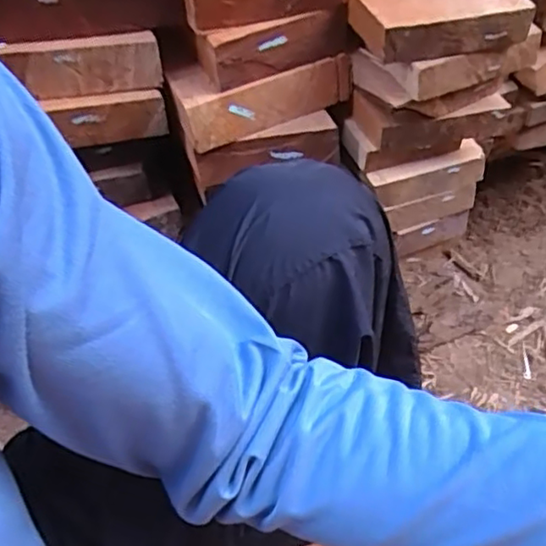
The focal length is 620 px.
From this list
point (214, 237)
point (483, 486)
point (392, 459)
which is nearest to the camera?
point (483, 486)

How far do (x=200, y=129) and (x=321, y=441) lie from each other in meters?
0.29

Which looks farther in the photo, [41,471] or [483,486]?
[41,471]

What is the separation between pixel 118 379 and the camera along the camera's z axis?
272 mm

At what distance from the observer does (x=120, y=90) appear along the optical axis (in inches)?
20.00

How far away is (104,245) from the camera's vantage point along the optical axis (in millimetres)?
265

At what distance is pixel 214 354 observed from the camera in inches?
11.84

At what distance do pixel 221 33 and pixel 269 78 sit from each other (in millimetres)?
52

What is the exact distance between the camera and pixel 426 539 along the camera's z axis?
0.27 metres

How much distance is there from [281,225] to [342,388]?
0.10 m

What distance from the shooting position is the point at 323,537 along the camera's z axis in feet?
1.01

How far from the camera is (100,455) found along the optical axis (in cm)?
33.2

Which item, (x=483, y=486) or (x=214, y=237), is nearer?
(x=483, y=486)

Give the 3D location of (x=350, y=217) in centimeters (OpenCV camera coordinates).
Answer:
(4.7, -3.2, 36.2)

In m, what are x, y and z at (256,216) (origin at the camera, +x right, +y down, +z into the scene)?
(-0.007, -0.031, 0.360)

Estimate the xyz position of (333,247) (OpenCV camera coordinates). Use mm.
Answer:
(37, -14, 352)

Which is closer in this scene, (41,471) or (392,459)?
(392,459)

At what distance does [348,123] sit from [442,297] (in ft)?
1.28

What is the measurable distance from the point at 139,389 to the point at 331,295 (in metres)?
0.13

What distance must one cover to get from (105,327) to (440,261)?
0.73m

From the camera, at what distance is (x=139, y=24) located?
480mm

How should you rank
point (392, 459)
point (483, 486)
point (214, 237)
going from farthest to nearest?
point (214, 237), point (392, 459), point (483, 486)

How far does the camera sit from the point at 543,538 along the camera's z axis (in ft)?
0.79
